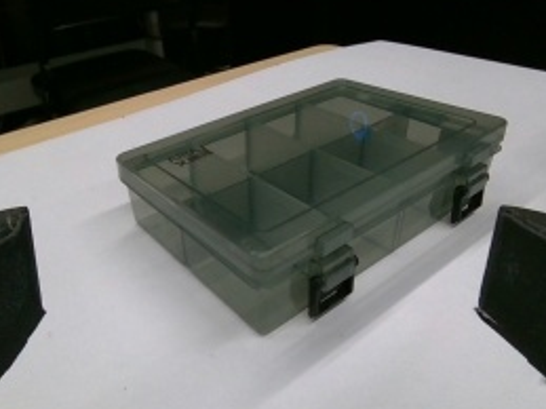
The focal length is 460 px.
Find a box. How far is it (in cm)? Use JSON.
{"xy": [313, 182], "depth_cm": 28.2}
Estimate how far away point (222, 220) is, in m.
0.208
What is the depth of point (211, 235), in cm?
20.5
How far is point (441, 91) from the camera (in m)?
0.452
